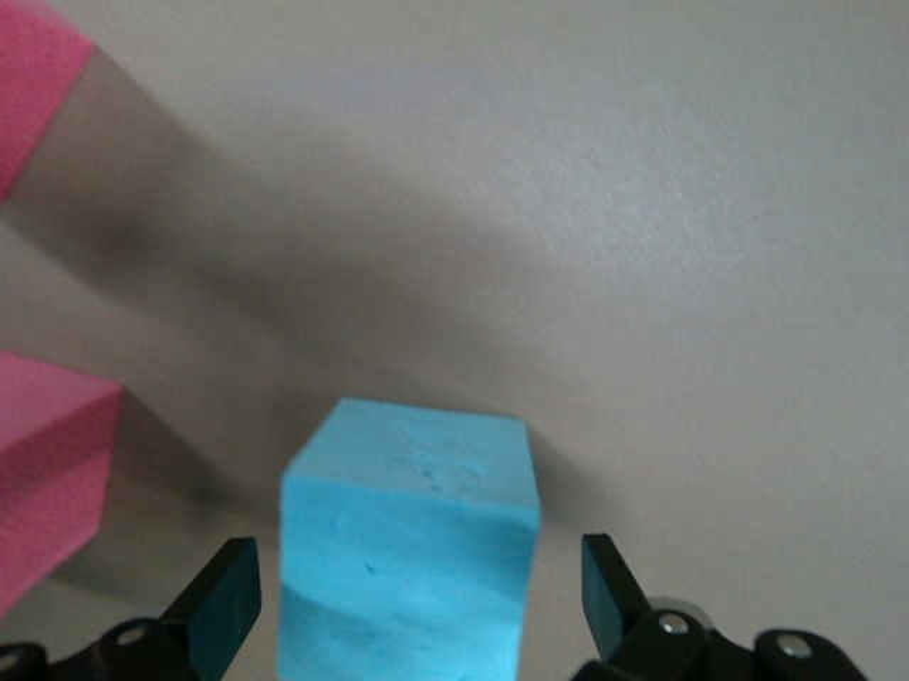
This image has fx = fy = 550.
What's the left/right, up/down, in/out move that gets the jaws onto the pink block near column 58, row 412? 4.2 inches left, 1.6 inches up and 0.1 inches forward.
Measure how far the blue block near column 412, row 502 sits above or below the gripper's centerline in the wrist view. 1.1 inches up.
